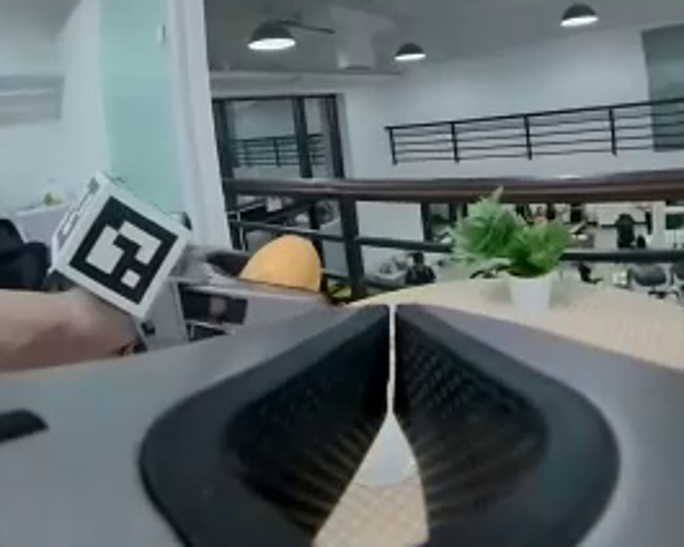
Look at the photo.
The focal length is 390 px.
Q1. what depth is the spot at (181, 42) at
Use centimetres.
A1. I'd estimate 154.3 centimetres.

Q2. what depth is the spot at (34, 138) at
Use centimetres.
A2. I'd estimate 160.6 centimetres.

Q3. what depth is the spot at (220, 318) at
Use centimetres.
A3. I'd estimate 30.0 centimetres.

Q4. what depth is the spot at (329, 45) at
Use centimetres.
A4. I'd estimate 449.3 centimetres.

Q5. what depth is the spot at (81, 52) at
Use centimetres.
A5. I'd estimate 159.1 centimetres.

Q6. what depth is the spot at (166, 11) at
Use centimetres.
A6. I'd estimate 148.1 centimetres.

